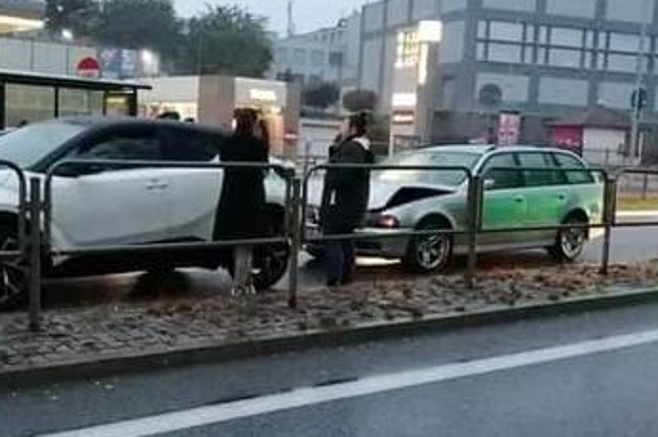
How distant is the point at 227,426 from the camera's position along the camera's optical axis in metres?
5.65

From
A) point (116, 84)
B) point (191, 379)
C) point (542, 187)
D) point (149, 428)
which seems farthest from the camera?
point (116, 84)

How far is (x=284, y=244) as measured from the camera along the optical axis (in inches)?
353

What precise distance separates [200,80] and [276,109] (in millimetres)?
5565

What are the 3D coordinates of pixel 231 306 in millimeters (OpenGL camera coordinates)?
(-788, -712, -8579)

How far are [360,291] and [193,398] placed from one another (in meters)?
3.74

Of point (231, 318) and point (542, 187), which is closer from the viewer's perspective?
point (231, 318)

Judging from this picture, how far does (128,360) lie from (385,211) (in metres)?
6.02

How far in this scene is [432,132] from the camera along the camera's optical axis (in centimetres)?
8065

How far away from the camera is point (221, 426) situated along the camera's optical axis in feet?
18.5

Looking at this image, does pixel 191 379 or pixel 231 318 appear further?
pixel 231 318

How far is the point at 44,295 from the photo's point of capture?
31.7 ft

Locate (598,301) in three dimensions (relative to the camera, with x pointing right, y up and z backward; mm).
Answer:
(2456, -760, -9919)

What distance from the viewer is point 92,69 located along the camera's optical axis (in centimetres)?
2292

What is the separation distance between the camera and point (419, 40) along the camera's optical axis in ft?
211

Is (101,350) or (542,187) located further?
(542,187)

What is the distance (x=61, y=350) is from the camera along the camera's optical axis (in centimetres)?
671

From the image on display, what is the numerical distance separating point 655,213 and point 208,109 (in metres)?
40.9

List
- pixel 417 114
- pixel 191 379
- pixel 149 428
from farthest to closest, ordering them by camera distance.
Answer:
1. pixel 417 114
2. pixel 191 379
3. pixel 149 428

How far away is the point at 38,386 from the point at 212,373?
1123 mm

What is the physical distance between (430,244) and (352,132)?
2.02 meters

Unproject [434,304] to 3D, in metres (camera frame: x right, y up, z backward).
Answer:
(0.89, -0.73, -9.06)

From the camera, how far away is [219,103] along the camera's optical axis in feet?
201
